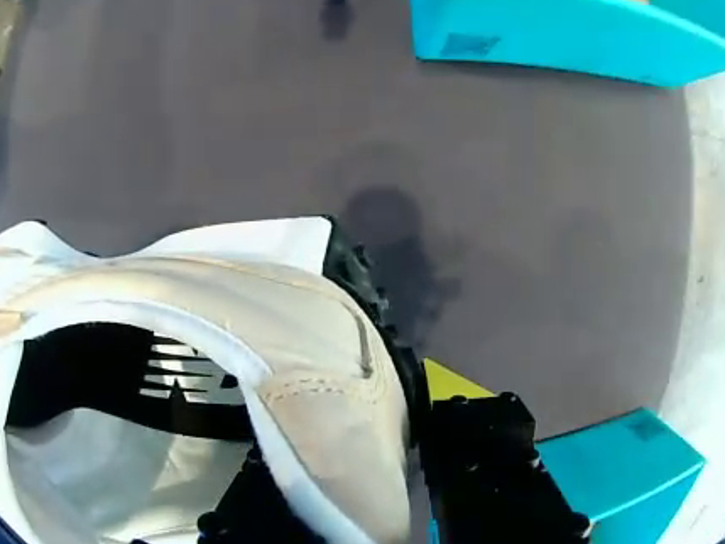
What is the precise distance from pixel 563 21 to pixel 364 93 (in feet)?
0.566

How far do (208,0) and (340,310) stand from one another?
1.164 ft

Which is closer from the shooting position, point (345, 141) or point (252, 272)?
point (252, 272)

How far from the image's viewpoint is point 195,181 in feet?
0.973

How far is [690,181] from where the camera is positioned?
0.273 metres

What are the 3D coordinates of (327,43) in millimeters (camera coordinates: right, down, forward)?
(-36, -198, 264)

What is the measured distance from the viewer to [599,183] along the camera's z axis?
0.924ft

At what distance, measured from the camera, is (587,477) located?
0.880 ft

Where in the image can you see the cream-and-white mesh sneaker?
[171, 375]

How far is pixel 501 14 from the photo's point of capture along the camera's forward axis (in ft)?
0.547

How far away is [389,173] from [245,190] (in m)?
0.127

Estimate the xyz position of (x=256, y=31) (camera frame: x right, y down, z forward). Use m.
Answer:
(-0.105, -0.217, 0.263)

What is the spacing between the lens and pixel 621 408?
339 millimetres

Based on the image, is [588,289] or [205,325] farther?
[588,289]

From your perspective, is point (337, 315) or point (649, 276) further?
point (649, 276)

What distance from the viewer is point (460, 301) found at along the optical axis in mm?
312

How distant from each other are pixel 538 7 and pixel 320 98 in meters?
0.190

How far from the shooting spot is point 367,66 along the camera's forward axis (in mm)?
268

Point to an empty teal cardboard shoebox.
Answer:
[558,26]
